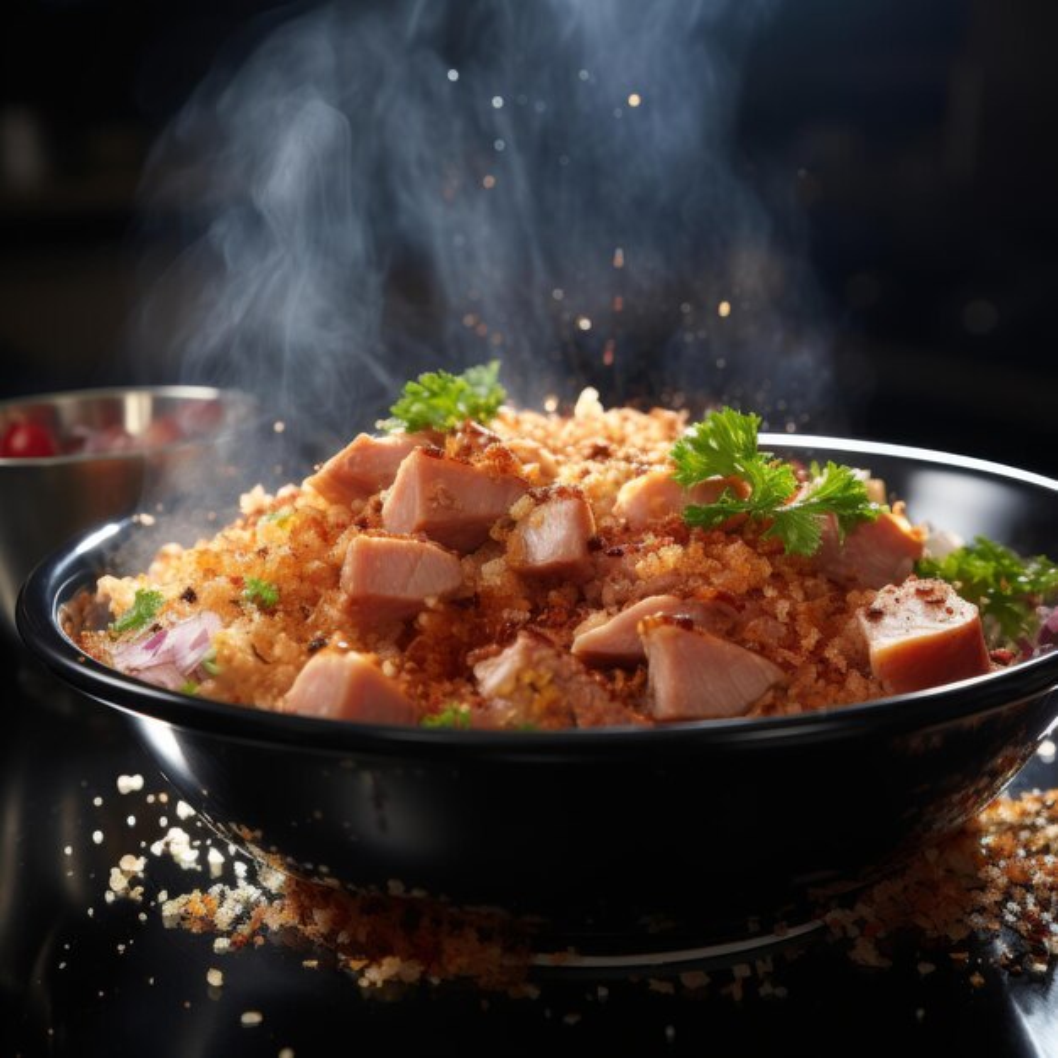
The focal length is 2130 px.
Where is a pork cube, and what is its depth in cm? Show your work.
Position in the image: (448, 499)
Edge pixels: (386, 497), (519, 497)
Size in the image = 519 − 386 = 133 px
Physical size ≈ 2.5 cm
Depth = focal length × physical size ÷ size in the image = 2130 × 2.5 ÷ 133 = 40.0 cm
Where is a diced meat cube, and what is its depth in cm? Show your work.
Position in the image: (626, 627)
Edge pixels: (573, 651), (727, 604)
Size in the image = √((727 − 573)² + (651 − 604)²) = 161 px
Physical size ≈ 2.8 cm
Depth = focal length × physical size ÷ size in the image = 2130 × 2.8 ÷ 161 = 37.0 cm
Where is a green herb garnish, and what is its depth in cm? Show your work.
Position in the image: (766, 484)
Edge pixels: (673, 447), (872, 519)
Size in the image = √((872 − 673)² + (519 − 447)²) = 212 px
Physical size ≈ 4.0 cm
Depth = focal length × physical size ÷ size in the image = 2130 × 4.0 ÷ 212 = 40.2 cm
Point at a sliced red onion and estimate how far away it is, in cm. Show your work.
Position in the image: (169, 651)
Edge pixels: (122, 671), (220, 627)
Size in the image = √((220 − 122)² + (671 − 627)²) = 107 px
Physical size ≈ 1.9 cm
Depth = focal length × physical size ÷ size in the image = 2130 × 1.9 ÷ 107 = 37.8 cm
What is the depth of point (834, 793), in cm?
33.5
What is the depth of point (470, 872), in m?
0.343
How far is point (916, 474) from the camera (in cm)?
47.9
